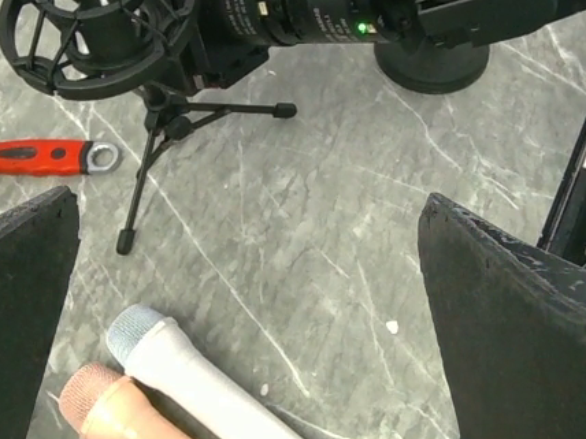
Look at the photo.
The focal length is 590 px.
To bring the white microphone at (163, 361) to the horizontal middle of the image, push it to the right.
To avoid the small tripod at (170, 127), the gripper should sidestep right.
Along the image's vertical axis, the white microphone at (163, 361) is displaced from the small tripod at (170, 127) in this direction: down.
